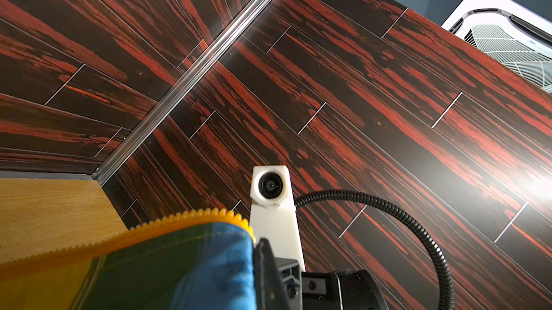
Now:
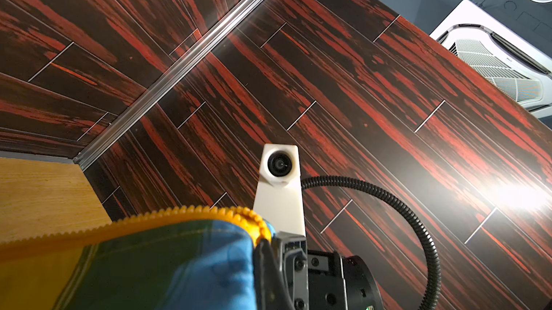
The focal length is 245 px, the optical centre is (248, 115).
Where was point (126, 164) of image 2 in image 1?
[142, 177]
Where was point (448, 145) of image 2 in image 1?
[469, 139]
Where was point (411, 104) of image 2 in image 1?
[426, 99]
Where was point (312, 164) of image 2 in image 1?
[326, 166]
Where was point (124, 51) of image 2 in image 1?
[133, 68]
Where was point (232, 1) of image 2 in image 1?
[235, 10]
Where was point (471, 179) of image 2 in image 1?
[497, 174]
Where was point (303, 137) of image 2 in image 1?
[314, 140]
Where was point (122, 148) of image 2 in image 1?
[137, 162]
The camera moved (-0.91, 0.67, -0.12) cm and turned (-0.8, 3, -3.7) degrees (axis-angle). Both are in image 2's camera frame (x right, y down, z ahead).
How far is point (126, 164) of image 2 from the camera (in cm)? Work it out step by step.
Match in image 1: (142, 177)
Lens distortion: small
Corrected for the turn = (142, 177) rotated by (0.8, -3, 3.7) degrees = (123, 167)
Parallax in x = 123 - 126 = -3 px, too small to triangulate
Estimated depth ~ 71.7 cm
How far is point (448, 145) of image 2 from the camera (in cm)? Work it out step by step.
Match in image 1: (469, 139)
Lens distortion: small
Corrected for the turn = (469, 139) rotated by (0.8, -3, 3.7) degrees = (445, 148)
Parallax in x = 445 - 448 = -3 px, too small to triangulate
Estimated depth ~ 61.0 cm
